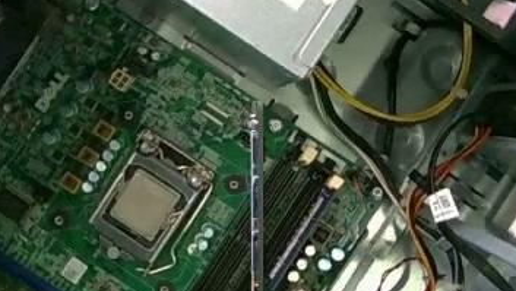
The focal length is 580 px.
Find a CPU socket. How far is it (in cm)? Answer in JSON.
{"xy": [161, 187], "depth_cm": 33.8}
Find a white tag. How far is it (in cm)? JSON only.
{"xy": [440, 202], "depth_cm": 26.7}
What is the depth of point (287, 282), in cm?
33.2
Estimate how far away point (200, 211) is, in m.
0.344
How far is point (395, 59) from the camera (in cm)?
35.5
